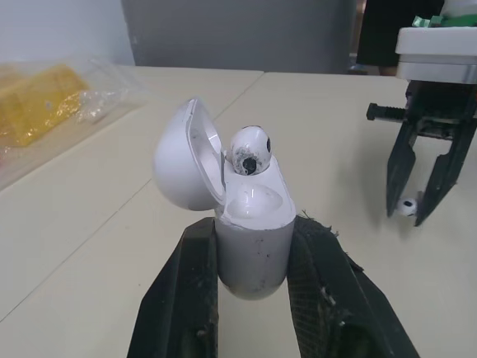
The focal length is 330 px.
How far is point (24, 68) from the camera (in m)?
0.508
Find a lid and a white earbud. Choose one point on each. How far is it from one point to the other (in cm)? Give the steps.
Lid: pixel (188, 175), depth: about 7.3 cm
White earbud: pixel (250, 154), depth: about 8.5 cm
Gap across the image: about 1.6 cm
Depth gap = 8.5 - 7.3 = 1.2 cm
Total distance = sqrt(gap across the image^2 + depth gap^2) = sqrt(1.6^2 + 1.2^2) = 2.0 cm
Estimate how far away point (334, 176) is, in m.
0.318
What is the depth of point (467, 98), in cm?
19.7
